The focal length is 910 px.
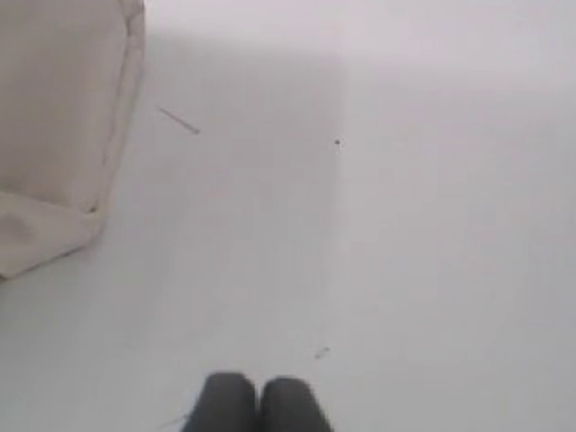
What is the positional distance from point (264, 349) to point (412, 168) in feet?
0.497

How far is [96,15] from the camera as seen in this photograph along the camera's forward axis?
17.38 inches

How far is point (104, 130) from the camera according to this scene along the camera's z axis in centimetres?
44.1

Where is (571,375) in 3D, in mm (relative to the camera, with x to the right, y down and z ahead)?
(105, 59, 345)

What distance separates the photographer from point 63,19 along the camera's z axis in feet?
1.346

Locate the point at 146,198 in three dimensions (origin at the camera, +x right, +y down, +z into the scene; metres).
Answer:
(-0.067, -0.008, 0.431)

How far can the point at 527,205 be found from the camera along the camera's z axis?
0.436 meters

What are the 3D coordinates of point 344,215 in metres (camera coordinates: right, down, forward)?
(0.026, 0.000, 0.425)

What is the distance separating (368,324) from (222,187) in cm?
11.6

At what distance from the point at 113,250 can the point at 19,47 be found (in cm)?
9.6

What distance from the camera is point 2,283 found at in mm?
377

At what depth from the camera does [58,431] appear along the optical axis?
1.039 ft

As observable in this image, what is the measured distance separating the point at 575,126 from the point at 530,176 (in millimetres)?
63

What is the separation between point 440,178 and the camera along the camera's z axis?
0.454m

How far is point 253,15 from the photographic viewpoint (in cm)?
61.4

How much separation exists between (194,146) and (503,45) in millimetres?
229

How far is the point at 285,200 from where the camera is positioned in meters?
0.435

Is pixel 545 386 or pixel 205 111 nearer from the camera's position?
pixel 545 386

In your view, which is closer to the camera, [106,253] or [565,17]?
[106,253]

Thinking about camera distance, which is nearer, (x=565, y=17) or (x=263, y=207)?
(x=263, y=207)

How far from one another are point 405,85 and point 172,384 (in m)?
0.267
